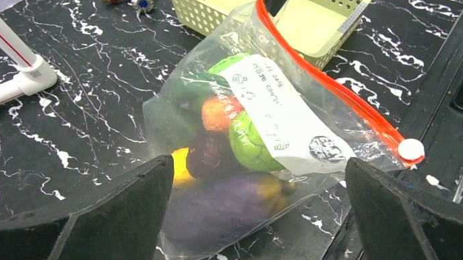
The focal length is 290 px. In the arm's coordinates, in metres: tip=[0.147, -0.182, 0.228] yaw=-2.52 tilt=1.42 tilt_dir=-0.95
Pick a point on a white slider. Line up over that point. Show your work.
White slider: at (410, 149)
Going straight down, the gripper lands at: (257, 241)
Error right in the picture ≈ 0.100 m
Error up in the picture ≈ 0.025 m
Picture right, in the arm's axes = (cos(yaw), sin(yaw)) = (cos(-2.52), sin(-2.52)) = (-0.813, -0.582)
Picture up, in the arm's axes = (-sin(yaw), cos(yaw)) = (0.582, -0.813)
Move = error right × picture right + error up × picture up = 0.100 × (-0.813, -0.582) + 0.025 × (0.582, -0.813) = (-0.067, -0.079) m
Target = tip + move = (0.147, -0.182) + (-0.067, -0.079) = (0.080, -0.261) m
Length of the move = √((-0.067)² + (-0.079)²) = 0.104 m
Already lined up (within 0.02 m)? 0.104 ≥ 0.02, so no
